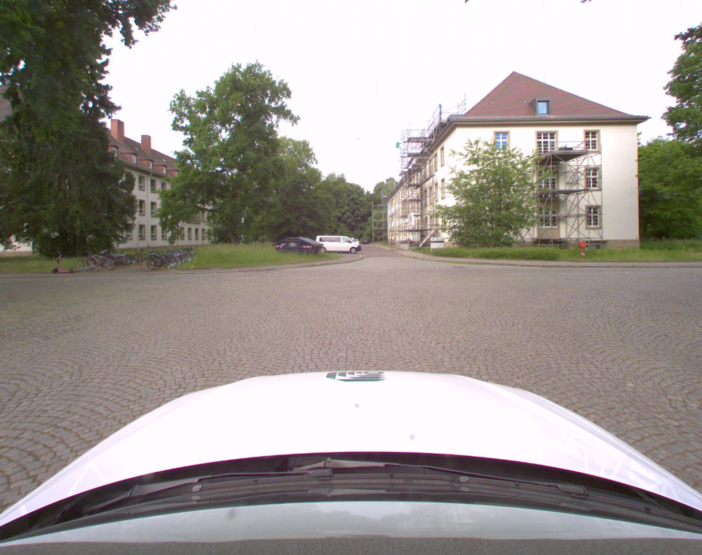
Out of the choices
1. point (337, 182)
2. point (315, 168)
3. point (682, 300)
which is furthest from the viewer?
point (337, 182)

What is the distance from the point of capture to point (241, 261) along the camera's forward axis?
21.8m

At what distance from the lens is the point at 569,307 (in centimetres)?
779

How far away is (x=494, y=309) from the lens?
745 cm

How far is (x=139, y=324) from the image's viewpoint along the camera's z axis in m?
6.88

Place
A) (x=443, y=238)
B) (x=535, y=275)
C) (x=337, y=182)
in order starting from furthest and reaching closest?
(x=337, y=182), (x=443, y=238), (x=535, y=275)

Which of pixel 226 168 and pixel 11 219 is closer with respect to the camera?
pixel 11 219

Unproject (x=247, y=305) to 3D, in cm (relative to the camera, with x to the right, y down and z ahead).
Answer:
(-241, 63, 836)

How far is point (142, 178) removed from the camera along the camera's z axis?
4942 cm

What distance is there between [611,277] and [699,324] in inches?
290

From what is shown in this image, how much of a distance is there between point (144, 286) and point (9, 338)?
255 inches

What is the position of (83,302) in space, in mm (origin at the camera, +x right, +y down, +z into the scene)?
(-7083, 637, 9439)

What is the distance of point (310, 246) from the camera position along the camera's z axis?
84.1 feet

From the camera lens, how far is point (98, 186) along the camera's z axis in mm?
24735

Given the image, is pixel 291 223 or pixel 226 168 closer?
pixel 226 168

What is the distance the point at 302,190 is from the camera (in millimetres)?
55974

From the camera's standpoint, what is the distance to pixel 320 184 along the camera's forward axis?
61866 mm

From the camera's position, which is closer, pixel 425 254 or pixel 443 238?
pixel 425 254

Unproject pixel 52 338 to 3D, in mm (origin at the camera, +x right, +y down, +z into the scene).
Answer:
(-5082, 992, 6135)

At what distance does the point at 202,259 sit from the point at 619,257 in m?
24.2

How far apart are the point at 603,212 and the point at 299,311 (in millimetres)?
35112

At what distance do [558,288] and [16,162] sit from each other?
31.4 metres

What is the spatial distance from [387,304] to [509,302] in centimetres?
280
